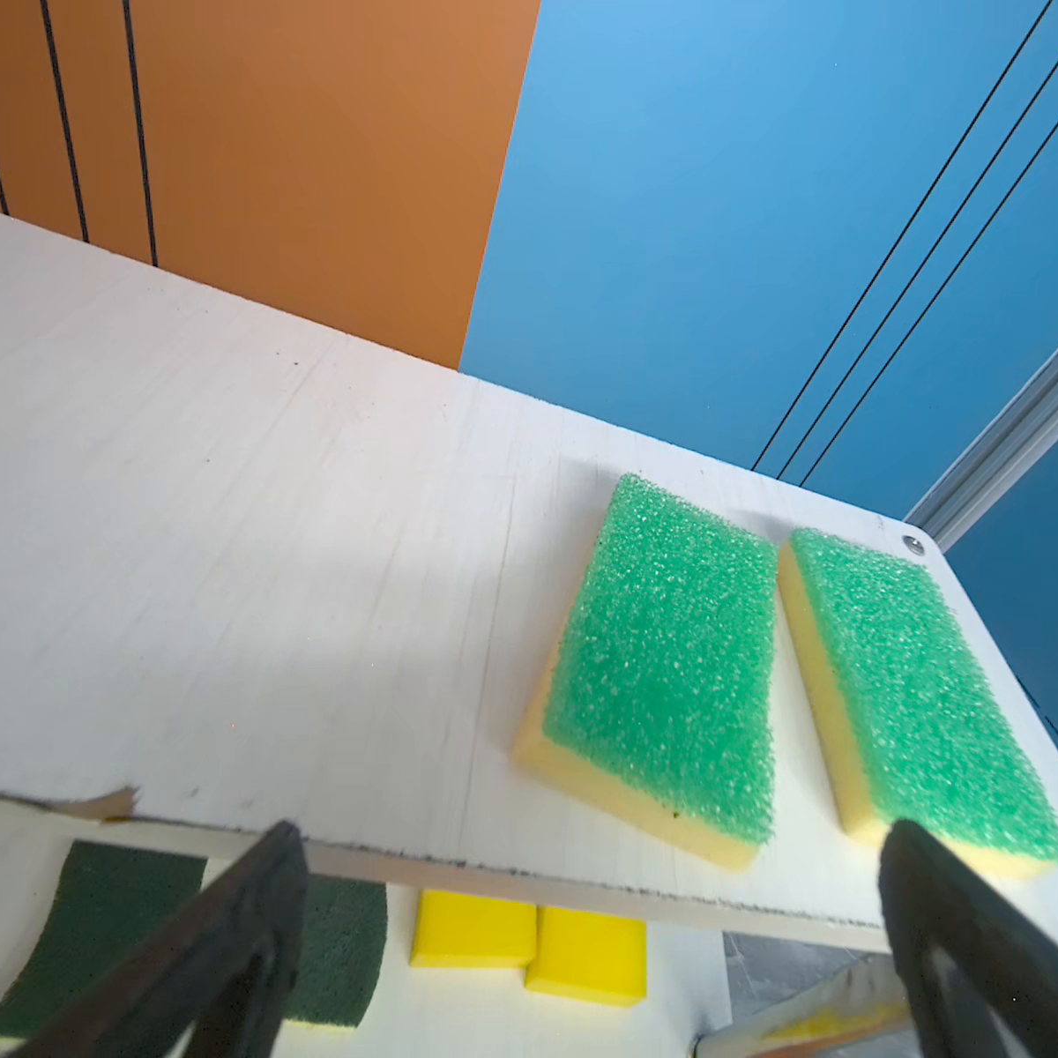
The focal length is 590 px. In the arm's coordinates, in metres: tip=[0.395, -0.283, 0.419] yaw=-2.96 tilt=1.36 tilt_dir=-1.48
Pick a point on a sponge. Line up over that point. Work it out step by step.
Sponge: pixel (644, 733)
Spot straight below the gripper: (495, 966)
Offset right in the image ≈ 0.029 m
Offset up in the image ≈ 0.046 m
Image right, in the arm's axes = (cos(yaw), sin(yaw)) = (cos(-2.96), sin(-2.96)) = (-0.984, -0.181)
Image up, in the arm's axes = (-sin(yaw), cos(yaw)) = (0.181, -0.984)
Move = offset right · image right + offset up · image up = 0.029 · (-0.984, -0.181) + 0.046 · (0.181, -0.984) = (-0.020, -0.051) m
Target = tip + move = (0.395, -0.283) + (-0.020, -0.051) = (0.375, -0.334) m
Distance to move = √((-0.020)² + (-0.051)²) = 0.055 m
Lined up already (within 0.02 m)? 0.055 ≥ 0.02, so no
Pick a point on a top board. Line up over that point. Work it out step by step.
Top board: pixel (180, 548)
Spot straight below the gripper: (495, 966)
Offset right in the image ≈ -0.101 m
Offset up in the image ≈ 0.084 m
Image right, in the arm's axes = (cos(yaw), sin(yaw)) = (cos(-2.96), sin(-2.96)) = (-0.984, -0.181)
Image up, in the arm's axes = (-sin(yaw), cos(yaw)) = (0.181, -0.984)
Move = offset right · image right + offset up · image up = -0.101 · (-0.984, -0.181) + 0.084 · (0.181, -0.984) = (0.115, -0.064) m
Target = tip + move = (0.395, -0.283) + (0.115, -0.064) = (0.510, -0.347) m
Distance to move = √(0.115² + (-0.064)²) = 0.132 m
Lined up already (within 0.02 m)? 0.132 ≥ 0.02, so no
